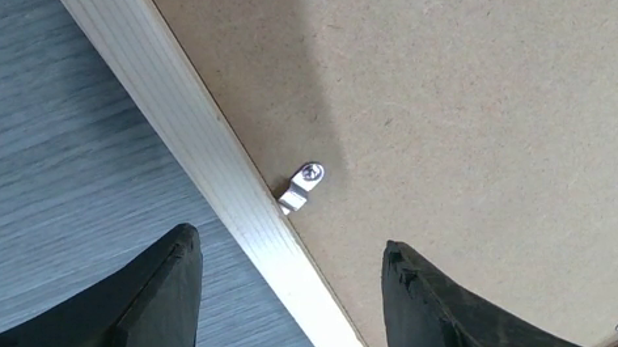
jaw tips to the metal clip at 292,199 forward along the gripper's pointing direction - 2.7 centimetres
